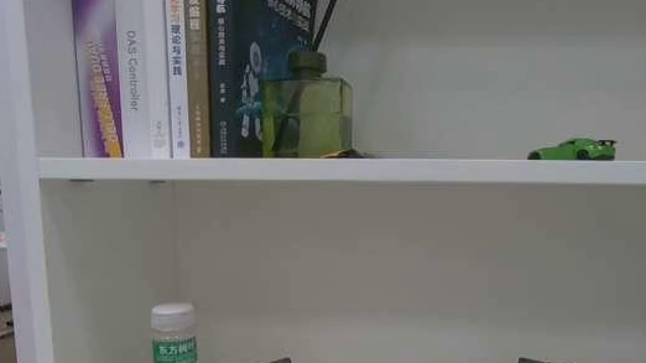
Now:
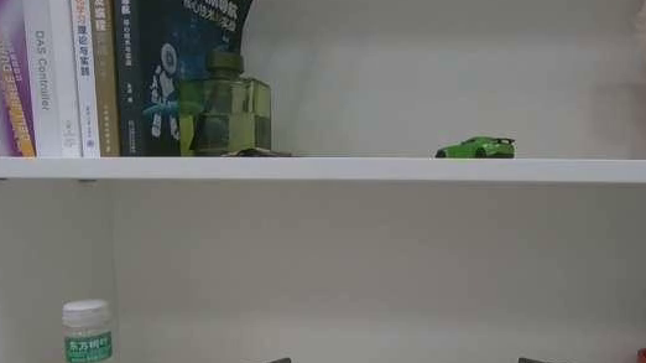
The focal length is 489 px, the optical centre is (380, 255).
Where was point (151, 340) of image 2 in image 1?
[214, 342]
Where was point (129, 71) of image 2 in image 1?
[222, 70]
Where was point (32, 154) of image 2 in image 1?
[119, 155]
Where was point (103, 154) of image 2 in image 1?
[193, 155]
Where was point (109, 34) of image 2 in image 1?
[203, 33]
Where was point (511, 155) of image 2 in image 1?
[611, 157]
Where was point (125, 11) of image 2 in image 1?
[220, 10]
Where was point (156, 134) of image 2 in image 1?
[245, 135]
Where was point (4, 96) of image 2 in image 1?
[93, 96]
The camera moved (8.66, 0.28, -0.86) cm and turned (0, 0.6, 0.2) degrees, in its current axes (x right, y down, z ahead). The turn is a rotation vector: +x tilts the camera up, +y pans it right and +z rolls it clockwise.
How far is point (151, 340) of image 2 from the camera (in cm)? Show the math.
Match in image 1: (214, 342)
Lens distortion: small
Without the rotation = (214, 342) rotated by (0, -0.6, -0.2) degrees = (209, 343)
Parallax in x = 209 - 151 = 58 px
Pixels from centre = 209 - 380 = -171 px
Depth = (focal length * move right - pixels from centre * move ahead) / parallax = (489 * 8.66 - (-171) * (-0.86)) / 58 = (4234.74 - 147.06) / 58 = 4087.68 / 58 = 70.5 cm
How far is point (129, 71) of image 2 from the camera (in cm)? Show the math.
Match in image 1: (222, 70)
Lens distortion: small
Without the rotation = (222, 70) rotated by (0, -0.6, -0.2) degrees = (216, 70)
Parallax in x = 216 - 129 = 87 px
Pixels from centre = 216 - 380 = -164 px
Depth = (focal length * move right - pixels from centre * move ahead) / parallax = (489 * 8.66 - (-164) * (-0.86)) / 87 = (4234.74 - 141.04) / 87 = 4093.7 / 87 = 47.1 cm
